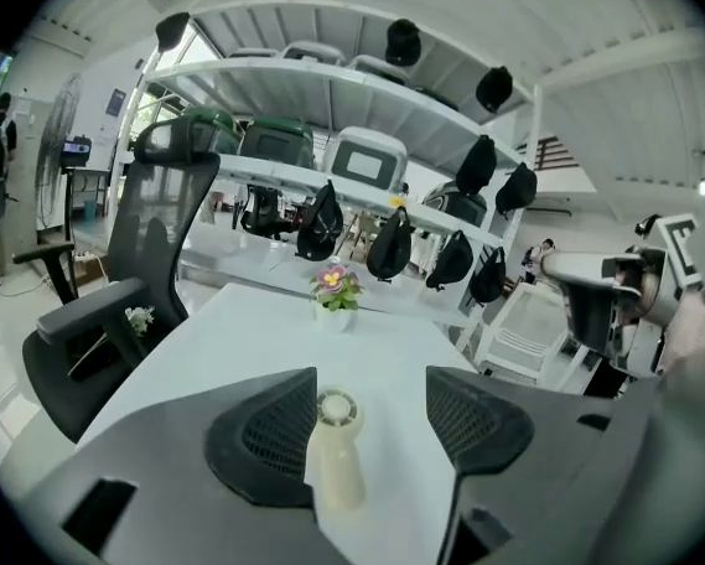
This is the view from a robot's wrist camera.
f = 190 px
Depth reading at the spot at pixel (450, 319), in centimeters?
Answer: 82.6 cm
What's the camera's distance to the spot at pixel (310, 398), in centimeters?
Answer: 8.7 cm
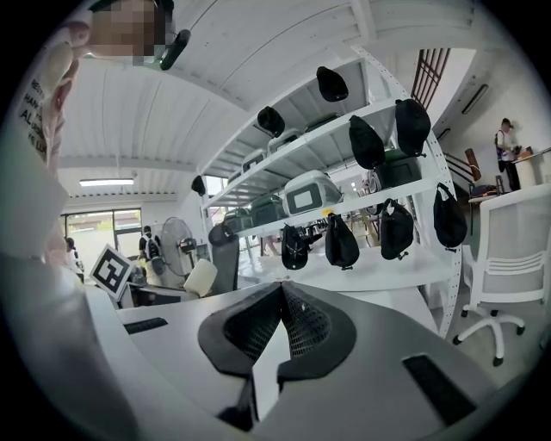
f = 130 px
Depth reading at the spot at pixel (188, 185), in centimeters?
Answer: 312.3 cm
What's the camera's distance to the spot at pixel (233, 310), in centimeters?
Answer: 6.5 cm
